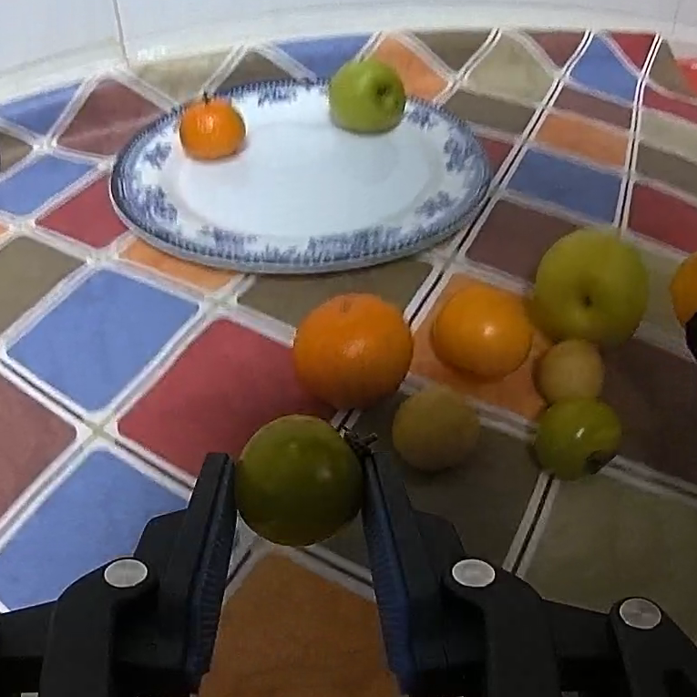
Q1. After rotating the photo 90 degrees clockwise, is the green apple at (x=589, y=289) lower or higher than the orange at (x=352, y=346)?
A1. lower

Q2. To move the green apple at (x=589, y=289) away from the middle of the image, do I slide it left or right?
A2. right

